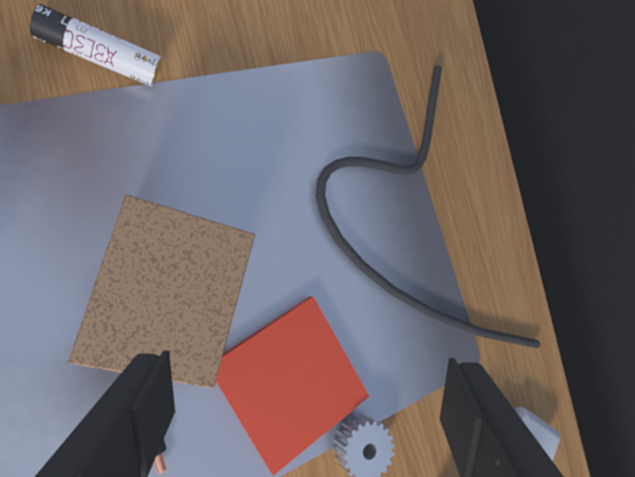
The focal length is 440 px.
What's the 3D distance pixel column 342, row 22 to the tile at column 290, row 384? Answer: 26.1 cm
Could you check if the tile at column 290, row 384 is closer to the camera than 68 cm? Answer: yes
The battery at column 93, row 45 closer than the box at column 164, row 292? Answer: no
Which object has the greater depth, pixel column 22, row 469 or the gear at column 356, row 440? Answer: the gear at column 356, row 440
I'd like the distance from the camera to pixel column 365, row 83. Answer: 32.8 cm
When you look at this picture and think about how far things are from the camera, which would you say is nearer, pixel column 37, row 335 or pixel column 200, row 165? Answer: pixel column 37, row 335
